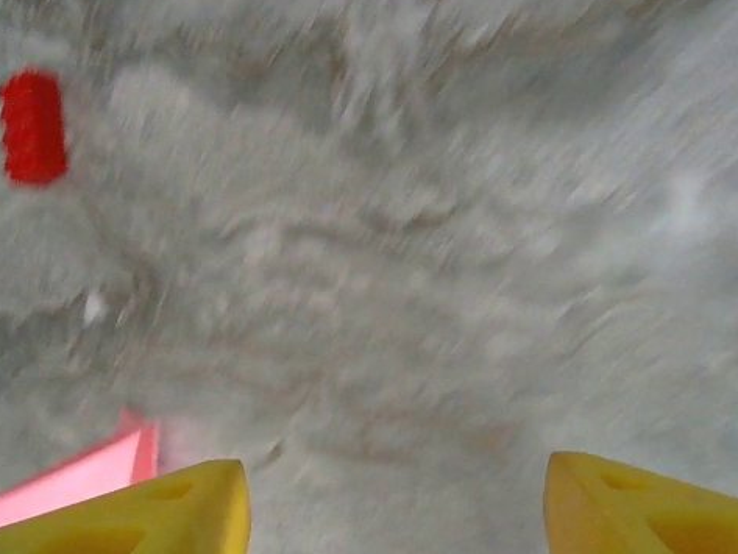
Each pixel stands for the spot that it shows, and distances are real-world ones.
The straight-line distance between pixel (19, 10) and pixel (0, 175) is 11.2 centimeters.
From the viewpoint of this photo, pixel (234, 514) is 9.1 centimeters away.
The z-distance from the camera to pixel (607, 493) is 7.5 centimeters.
Checking pixel (562, 462) against pixel (0, 175), the farther from the camera turns out to be pixel (0, 175).
Pixel (562, 462) and pixel (11, 340) are 40.3 centimeters apart.
From the camera's viewpoint, the closer of pixel (375, 22) and pixel (11, 340) is pixel (375, 22).
